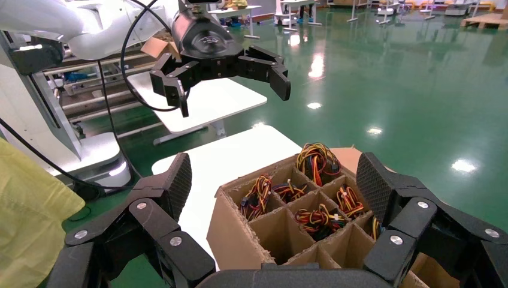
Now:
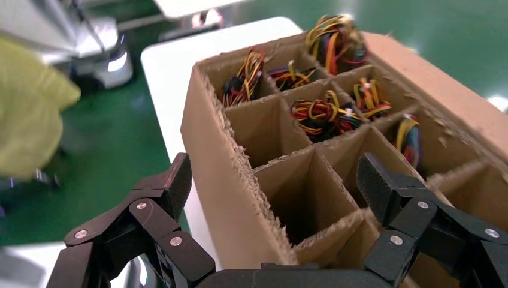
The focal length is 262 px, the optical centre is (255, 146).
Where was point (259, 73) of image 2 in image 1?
[269, 192]
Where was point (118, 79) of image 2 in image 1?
[117, 184]
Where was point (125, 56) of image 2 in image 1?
[125, 163]
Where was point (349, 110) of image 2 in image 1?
[336, 215]
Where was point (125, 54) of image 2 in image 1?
[125, 161]
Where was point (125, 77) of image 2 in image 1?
[124, 181]
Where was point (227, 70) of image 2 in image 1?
[243, 189]
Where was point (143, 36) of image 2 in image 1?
[139, 142]
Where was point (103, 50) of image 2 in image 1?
[105, 161]
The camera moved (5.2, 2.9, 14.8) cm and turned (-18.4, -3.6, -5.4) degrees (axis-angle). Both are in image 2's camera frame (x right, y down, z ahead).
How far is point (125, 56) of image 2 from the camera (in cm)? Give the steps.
In image 1: (125, 163)
Lens distortion: small
Without the rotation = (125, 163) rotated by (18.4, 3.6, 5.4) degrees = (143, 66)
Shift in x = 143 − 125 = 18 px
Pixels from centre = 143 − 255 = -112 px
Depth = (focal length × move right − pixels from centre × move ahead) / shift = (262 × 5.2 − (-112) × 14.8) / 18 = (1362.4 − (-1657.6)) / 18 = 3020 / 18 = 167.8 cm
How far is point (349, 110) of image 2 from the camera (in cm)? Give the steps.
In image 1: (336, 215)
Lens distortion: small
Without the rotation = (336, 215) rotated by (18.4, 3.6, 5.4) degrees = (348, 138)
Shift in y = 138 − 110 = 28 px
Pixels from centre = 138 − 146 = -8 px
Depth = (focal length × move down − pixels from centre × move ahead) / shift = (262 × 2.9 − (-8) × 14.8) / 28 = (759.8 − (-118.4)) / 28 = 878.2 / 28 = 31.4 cm
